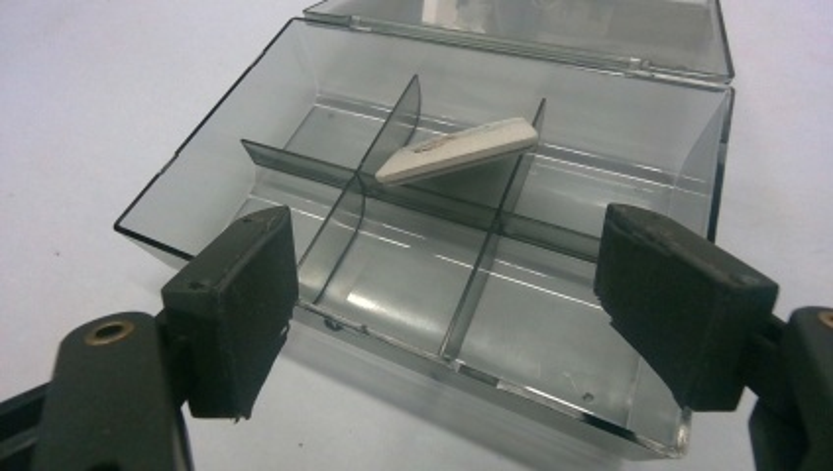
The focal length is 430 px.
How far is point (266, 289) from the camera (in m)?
0.081
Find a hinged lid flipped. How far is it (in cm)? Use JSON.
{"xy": [651, 36], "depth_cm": 22.7}
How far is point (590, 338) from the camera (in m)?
0.149
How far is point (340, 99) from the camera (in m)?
0.226
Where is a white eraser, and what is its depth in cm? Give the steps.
Pixel: (448, 152)
Edges: (378, 171), (534, 130)
Apparent size = √((534 − 378)² + (171 − 130)²) = 161 px
True size ≈ 5.6 cm
Depth = focal length × true size ÷ apparent size = 430 × 5.6 ÷ 161 = 15.0 cm
